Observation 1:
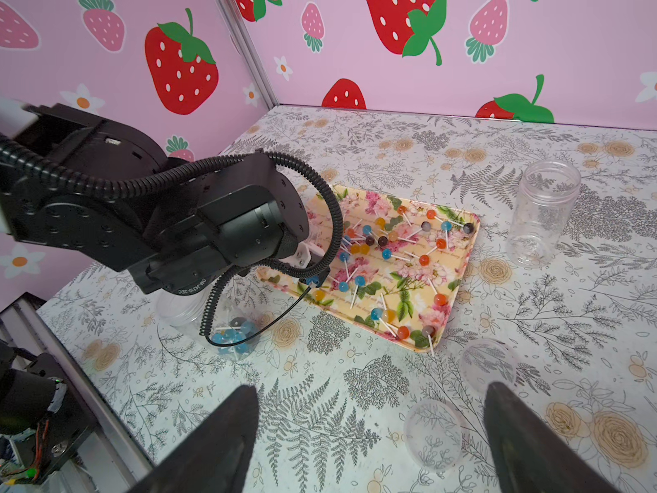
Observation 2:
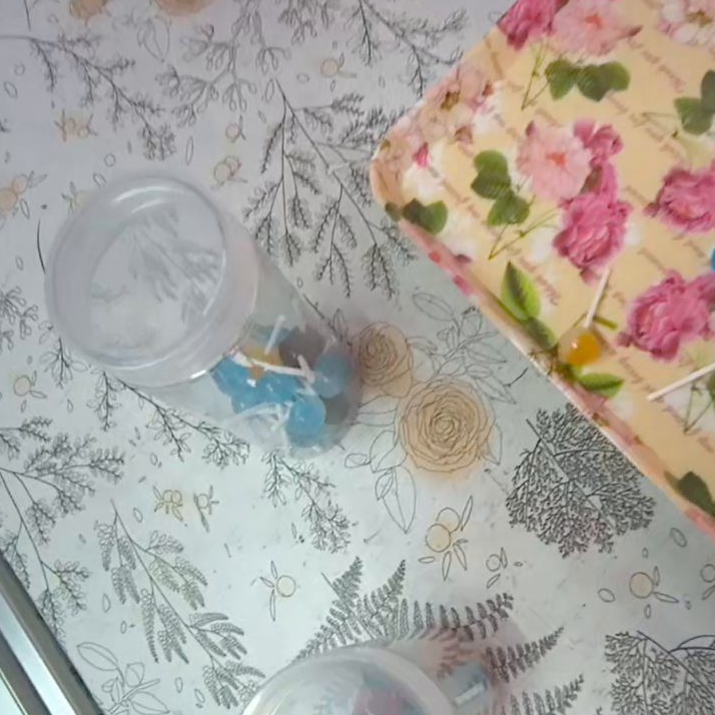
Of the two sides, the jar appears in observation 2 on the left.
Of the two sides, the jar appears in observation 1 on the right.
